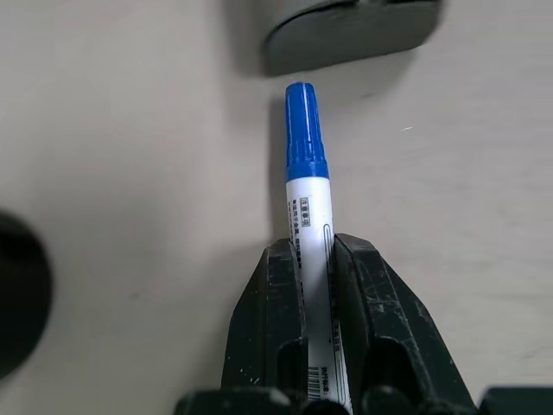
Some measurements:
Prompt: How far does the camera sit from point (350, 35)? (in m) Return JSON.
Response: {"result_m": 0.117}

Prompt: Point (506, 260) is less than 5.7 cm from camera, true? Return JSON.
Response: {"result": false}

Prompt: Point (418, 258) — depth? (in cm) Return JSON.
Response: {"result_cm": 11.8}

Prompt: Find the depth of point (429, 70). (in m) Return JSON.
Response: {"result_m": 0.128}

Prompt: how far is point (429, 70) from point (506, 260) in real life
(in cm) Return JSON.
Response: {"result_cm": 7.4}

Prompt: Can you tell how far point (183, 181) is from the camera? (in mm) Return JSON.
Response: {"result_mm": 125}

